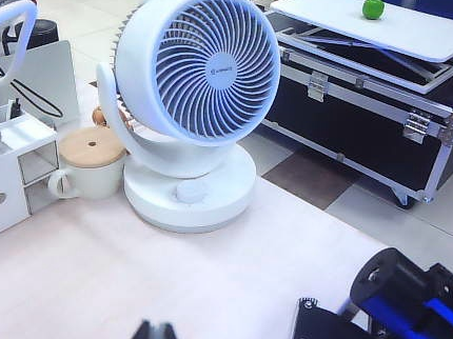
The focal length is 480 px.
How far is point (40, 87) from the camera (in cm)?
83.0
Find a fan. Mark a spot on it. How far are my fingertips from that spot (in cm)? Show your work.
Where the fingertips would meet: at (156, 330), depth ≈ 9.5 cm
Fan: at (197, 72), depth ≈ 58.1 cm
Forward = object depth - fingertip depth = 58.1 - 9.5 = 48.6 cm
Right of the fingertips ≈ 0.3 cm
Down from the fingertips ≈ -12.0 cm
Distance = √(forward² + right² + down²) = √(48.6² + 0.3² + (-12.0)²) = 50.1 cm
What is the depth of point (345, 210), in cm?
184.6
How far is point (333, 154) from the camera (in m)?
1.976
